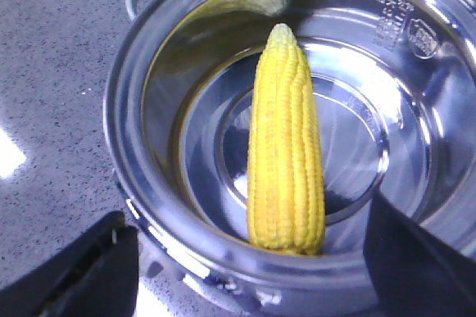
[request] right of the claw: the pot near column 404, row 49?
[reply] Yes
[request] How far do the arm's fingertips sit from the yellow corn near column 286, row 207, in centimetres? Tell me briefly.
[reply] 10.3 centimeters in a straight line.
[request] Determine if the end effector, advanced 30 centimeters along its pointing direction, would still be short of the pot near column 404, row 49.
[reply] No
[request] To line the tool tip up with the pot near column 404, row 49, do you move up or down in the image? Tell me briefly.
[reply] Direction: up.
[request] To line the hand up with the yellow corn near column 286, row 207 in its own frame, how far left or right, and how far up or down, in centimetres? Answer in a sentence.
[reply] The gripper should go 2.1 centimeters to the right and 4.6 centimeters down.
